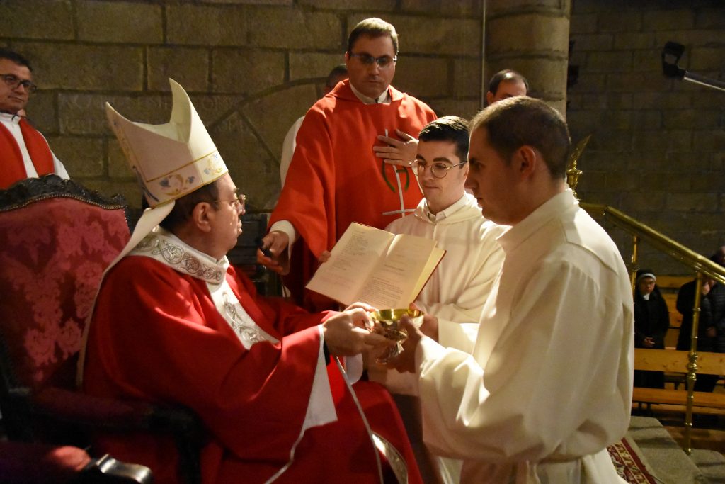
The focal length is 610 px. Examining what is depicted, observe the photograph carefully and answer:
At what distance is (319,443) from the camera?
5.86 ft

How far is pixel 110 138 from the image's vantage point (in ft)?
16.3

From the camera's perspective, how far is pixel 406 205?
3145 millimetres

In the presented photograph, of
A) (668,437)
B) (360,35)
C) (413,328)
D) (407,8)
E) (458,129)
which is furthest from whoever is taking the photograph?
(407,8)

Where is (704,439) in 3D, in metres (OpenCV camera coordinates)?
(2.44, 1.41, 4.36)

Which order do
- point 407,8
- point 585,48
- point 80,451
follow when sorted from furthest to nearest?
point 585,48 → point 407,8 → point 80,451

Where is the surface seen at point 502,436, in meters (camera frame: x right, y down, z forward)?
(0.30, 0.42, 1.32)

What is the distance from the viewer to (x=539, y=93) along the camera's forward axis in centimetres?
518

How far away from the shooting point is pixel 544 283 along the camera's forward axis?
4.50 ft

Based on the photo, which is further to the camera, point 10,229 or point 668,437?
point 668,437

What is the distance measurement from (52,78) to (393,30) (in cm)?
314

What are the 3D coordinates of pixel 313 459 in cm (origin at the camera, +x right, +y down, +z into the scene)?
(-14, 63, 176)

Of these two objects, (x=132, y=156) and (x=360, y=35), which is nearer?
(x=132, y=156)

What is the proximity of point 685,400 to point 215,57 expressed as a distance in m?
4.56

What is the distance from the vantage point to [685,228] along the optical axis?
8609mm

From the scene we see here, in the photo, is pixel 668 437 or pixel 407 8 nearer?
pixel 668 437

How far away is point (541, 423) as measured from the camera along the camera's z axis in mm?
1310

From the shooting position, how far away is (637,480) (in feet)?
10.5

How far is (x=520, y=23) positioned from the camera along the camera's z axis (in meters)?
5.07

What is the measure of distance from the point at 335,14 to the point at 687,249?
3.26 metres

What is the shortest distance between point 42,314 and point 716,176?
896 centimetres

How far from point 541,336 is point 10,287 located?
5.29 ft

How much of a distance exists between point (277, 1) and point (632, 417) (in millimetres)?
4176
